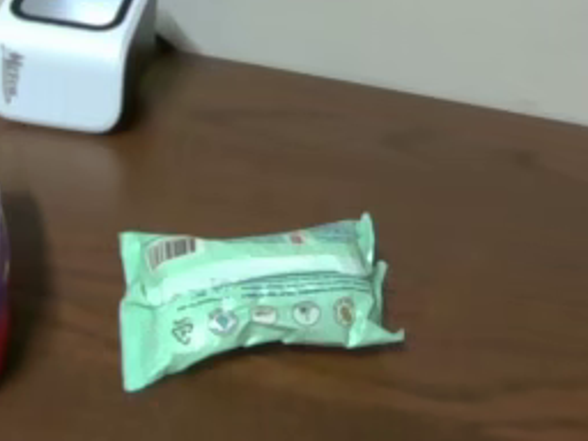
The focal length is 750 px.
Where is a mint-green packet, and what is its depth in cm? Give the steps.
Position in the image: (226, 295)
Edges: (121, 313), (385, 265)
Size in the image = sqrt((385 - 121)^2 + (313 - 265)^2) = 268 px
Real size: about 12.4 cm
Distance from the camera = focal length * real size / size in the image = 750 * 12.4 / 268 = 34.7 cm
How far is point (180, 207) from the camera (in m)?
0.426
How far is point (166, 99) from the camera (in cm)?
53.8
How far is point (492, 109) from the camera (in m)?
0.617
